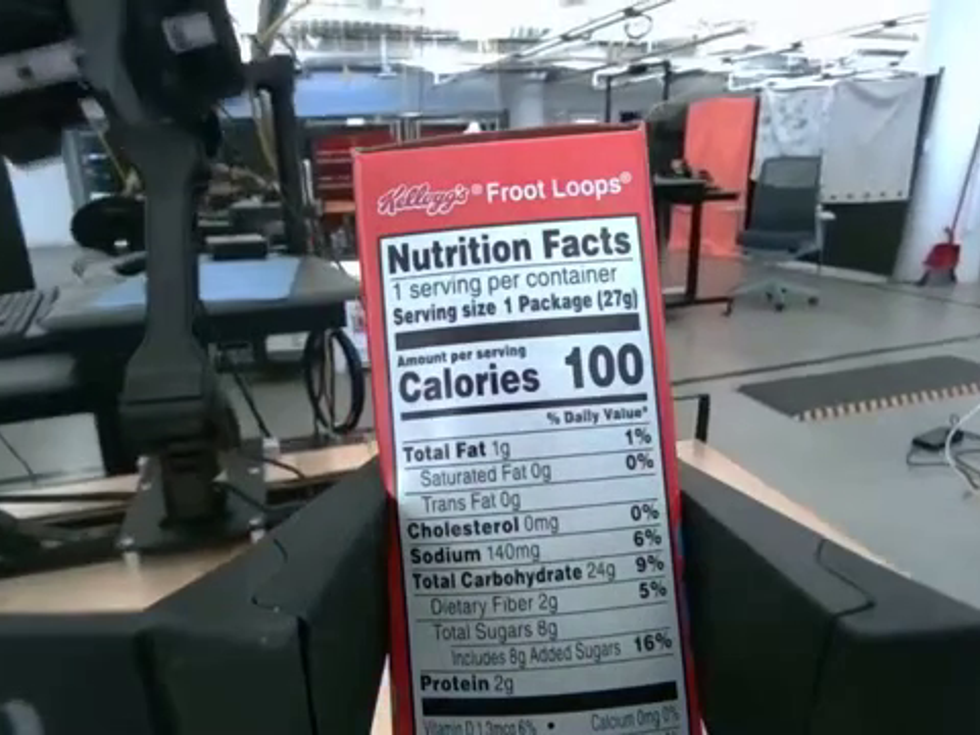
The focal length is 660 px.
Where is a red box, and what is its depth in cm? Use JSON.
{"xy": [505, 215], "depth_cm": 8.9}
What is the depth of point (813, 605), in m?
0.063
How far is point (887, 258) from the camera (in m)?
5.312
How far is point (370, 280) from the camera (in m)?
0.091
